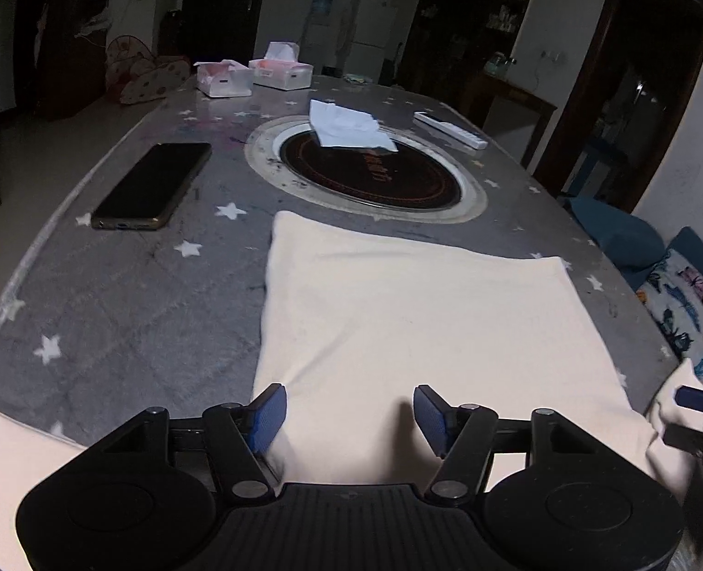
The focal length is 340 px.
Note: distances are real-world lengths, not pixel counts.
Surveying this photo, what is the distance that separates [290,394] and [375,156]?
361 millimetres

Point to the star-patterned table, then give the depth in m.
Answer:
[118,307], 0.179 m

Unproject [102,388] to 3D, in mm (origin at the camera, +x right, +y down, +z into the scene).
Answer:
(-133, 52, 141)

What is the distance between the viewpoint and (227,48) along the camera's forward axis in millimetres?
3399

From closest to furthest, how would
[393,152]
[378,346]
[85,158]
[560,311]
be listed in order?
1. [378,346]
2. [560,311]
3. [393,152]
4. [85,158]

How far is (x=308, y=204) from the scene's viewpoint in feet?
0.998

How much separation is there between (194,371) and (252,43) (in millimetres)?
4756

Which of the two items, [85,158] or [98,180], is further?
[85,158]

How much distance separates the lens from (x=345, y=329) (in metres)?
0.198

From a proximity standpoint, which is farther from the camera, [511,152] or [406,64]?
[406,64]

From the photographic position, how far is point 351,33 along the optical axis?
341.5 centimetres

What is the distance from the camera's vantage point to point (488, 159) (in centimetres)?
55.1

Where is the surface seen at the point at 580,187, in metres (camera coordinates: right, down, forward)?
(2.099, -0.944, 2.539)

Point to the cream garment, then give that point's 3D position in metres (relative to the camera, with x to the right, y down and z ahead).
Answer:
[422, 335], at (0.044, 0.031, 0.209)

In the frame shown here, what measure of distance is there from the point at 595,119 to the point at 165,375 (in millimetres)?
2839

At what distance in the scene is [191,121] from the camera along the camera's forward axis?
1.386 ft

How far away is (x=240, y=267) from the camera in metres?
0.227

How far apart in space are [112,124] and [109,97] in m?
0.952

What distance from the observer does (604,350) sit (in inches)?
9.32
